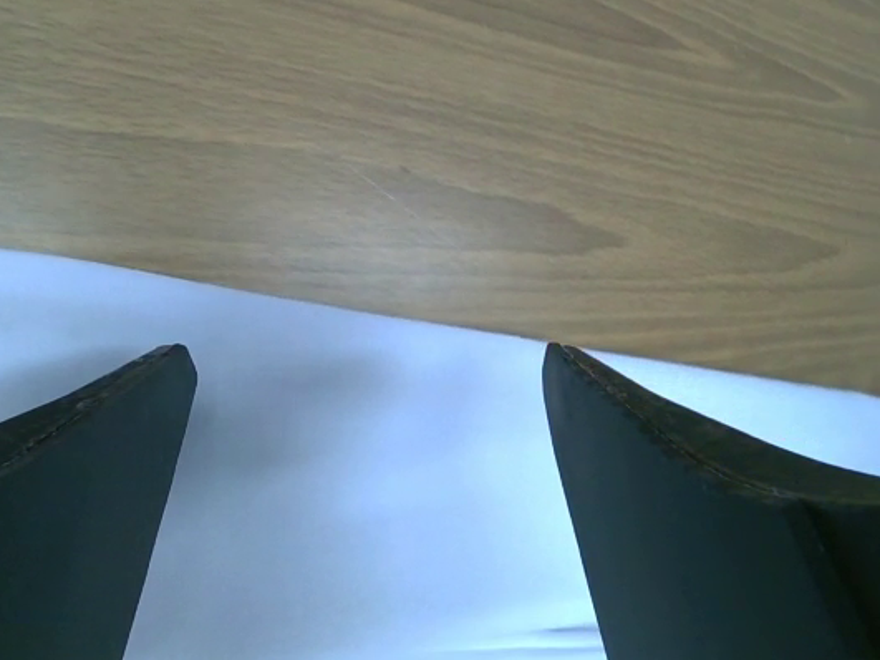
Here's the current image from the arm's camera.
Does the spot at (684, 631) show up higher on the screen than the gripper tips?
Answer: no
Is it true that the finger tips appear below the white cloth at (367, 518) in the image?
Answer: no
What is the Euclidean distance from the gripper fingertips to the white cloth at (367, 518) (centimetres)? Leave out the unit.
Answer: 6.6
